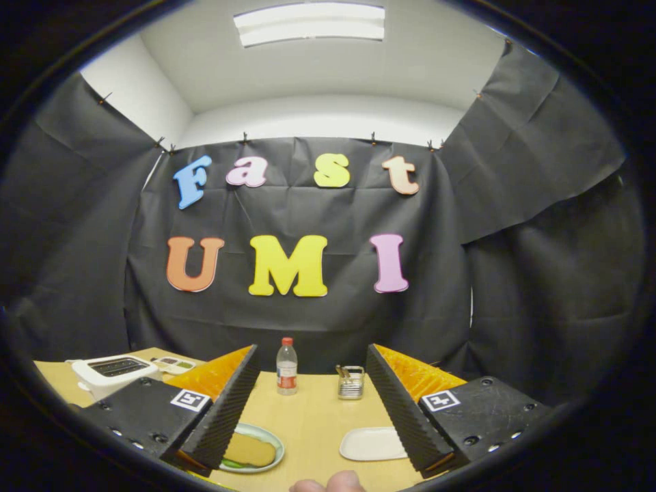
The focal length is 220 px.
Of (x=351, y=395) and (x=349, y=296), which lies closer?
(x=351, y=395)

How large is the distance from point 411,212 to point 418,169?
352 millimetres

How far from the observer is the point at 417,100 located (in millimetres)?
1678

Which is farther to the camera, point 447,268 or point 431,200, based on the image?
point 431,200

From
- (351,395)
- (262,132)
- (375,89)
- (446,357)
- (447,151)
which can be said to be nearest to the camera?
(351,395)

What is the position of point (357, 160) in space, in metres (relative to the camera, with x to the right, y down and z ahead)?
(0.170, -0.569, 1.179)

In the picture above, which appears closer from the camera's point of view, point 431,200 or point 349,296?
point 349,296

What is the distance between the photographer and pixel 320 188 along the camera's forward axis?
3.633 feet

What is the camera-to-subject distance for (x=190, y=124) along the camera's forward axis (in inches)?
63.08

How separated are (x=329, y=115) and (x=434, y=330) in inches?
74.93

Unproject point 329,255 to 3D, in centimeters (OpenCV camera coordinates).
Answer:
(0.5, 5.2, 101.4)

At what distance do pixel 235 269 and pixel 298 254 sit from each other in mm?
306

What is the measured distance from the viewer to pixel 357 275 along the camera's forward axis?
99.2 centimetres

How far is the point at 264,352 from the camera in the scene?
84.0 cm

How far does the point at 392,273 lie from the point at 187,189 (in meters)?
1.230

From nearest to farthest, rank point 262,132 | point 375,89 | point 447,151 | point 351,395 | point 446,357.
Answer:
point 351,395, point 446,357, point 447,151, point 262,132, point 375,89

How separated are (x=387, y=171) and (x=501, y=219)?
2.279 ft

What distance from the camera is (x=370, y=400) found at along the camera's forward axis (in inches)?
19.13

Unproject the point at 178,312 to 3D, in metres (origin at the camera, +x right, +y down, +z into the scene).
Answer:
(-0.712, 0.363, 0.827)

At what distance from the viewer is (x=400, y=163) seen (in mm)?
1160

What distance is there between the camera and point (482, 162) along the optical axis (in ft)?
2.598

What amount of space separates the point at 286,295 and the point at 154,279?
2.321 feet

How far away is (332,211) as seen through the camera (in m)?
1.075
